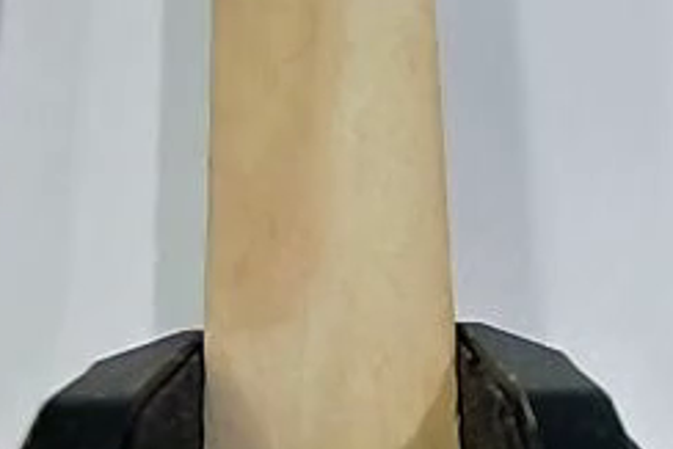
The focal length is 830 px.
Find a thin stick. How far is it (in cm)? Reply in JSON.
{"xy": [329, 15], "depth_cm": 11.1}
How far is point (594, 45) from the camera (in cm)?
14.3
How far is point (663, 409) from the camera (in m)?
0.121
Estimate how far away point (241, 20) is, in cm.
11.2
